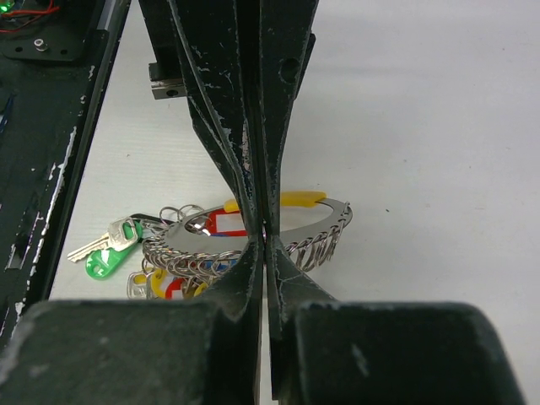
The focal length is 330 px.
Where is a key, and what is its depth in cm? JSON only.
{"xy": [124, 232], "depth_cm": 24.5}
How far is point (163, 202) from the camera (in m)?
0.257
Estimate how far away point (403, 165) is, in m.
0.281
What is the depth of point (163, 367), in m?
0.030
